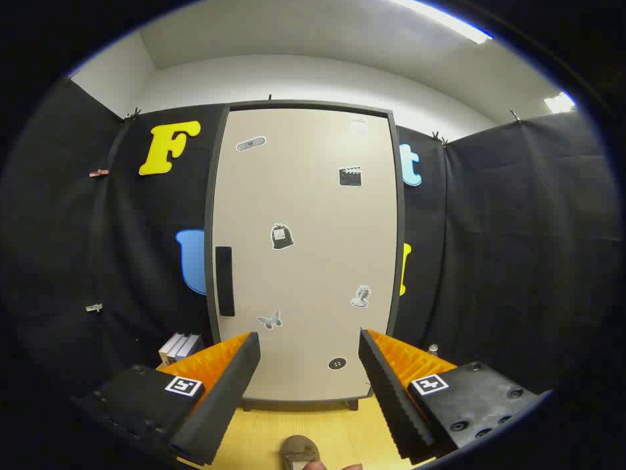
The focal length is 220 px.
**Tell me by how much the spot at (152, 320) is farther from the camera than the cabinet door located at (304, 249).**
The spot at (152, 320) is farther by 338 mm.

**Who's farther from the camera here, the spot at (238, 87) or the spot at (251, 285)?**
The spot at (238, 87) is further.

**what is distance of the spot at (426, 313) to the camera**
Roughly 1068 mm from the viewpoint.

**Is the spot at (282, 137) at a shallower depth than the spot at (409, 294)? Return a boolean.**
true

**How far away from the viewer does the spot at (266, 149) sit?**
Its depth is about 378 mm.

